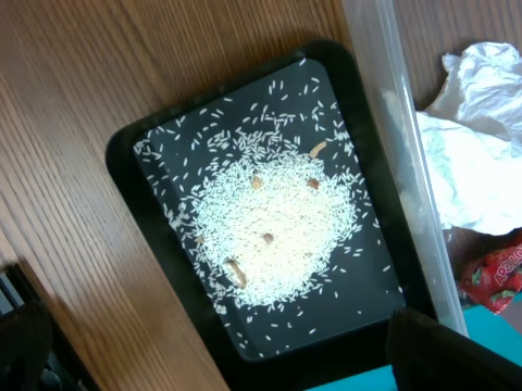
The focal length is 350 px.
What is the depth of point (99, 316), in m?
0.353
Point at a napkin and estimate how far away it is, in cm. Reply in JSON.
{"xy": [492, 129], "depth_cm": 22.5}
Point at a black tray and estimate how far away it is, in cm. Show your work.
Location: (153, 163)
Edges: (171, 283), (392, 183)
Size in pixels = √((392 − 171)² + (283 − 183)²) = 243 px
Real size ≈ 20.8 cm
Depth = focal length × real size ÷ size in pixels = 350 × 20.8 ÷ 243 = 30.0 cm
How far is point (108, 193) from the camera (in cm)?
31.1
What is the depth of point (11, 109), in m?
0.292
